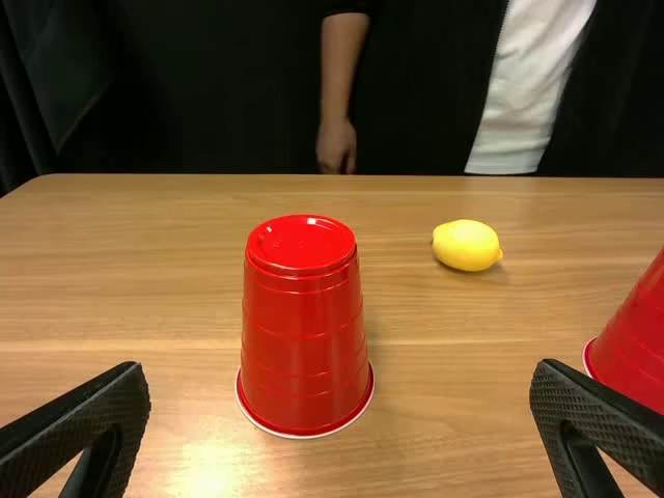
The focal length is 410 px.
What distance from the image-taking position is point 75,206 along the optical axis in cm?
50.3

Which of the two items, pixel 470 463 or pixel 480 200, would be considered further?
pixel 480 200

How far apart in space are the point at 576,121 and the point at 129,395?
0.747 m

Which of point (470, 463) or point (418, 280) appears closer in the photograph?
point (470, 463)

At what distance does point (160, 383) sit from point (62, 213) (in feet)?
1.076

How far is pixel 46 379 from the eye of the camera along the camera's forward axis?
0.277 metres

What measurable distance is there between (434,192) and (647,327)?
0.347 metres

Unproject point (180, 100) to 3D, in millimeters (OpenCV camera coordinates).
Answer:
(-243, -230, 631)

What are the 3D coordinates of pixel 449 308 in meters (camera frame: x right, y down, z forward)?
(0.100, 0.054, 0.355)

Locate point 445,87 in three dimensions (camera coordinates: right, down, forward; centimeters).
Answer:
(16.8, -24.3, 61.5)

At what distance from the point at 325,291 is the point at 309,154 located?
0.502m

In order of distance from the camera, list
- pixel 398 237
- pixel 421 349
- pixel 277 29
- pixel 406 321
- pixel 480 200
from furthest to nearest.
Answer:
1. pixel 277 29
2. pixel 480 200
3. pixel 398 237
4. pixel 406 321
5. pixel 421 349

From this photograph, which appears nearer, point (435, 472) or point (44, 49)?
point (435, 472)

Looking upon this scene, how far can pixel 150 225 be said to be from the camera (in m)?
0.466

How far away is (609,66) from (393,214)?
422mm

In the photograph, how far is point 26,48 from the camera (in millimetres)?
592

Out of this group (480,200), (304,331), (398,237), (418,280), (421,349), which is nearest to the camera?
(304,331)

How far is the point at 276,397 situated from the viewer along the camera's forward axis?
236 millimetres

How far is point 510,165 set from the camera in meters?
0.680

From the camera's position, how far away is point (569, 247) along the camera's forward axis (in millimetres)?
450

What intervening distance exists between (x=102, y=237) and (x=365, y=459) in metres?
0.369

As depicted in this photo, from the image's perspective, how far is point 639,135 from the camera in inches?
25.97

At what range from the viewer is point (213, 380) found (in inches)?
11.06
